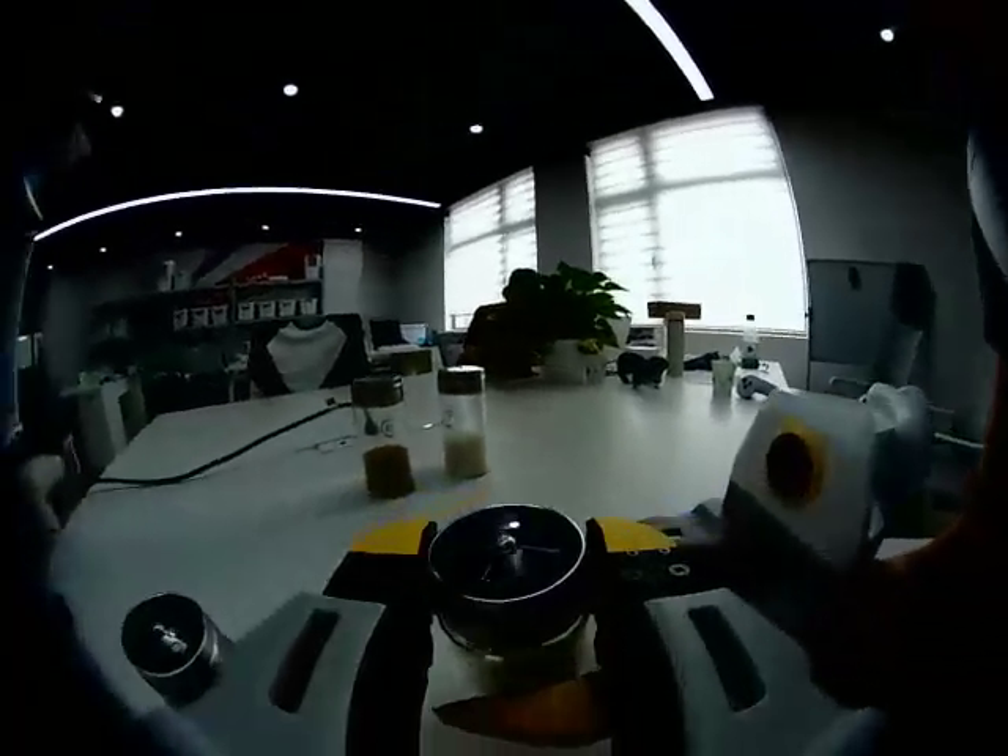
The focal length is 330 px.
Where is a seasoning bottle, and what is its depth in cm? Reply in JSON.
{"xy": [460, 385], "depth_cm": 35.0}
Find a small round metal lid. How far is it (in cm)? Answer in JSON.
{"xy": [372, 389], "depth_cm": 29.3}
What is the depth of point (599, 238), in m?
2.65
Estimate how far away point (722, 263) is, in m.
1.94
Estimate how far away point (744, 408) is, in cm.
59.0
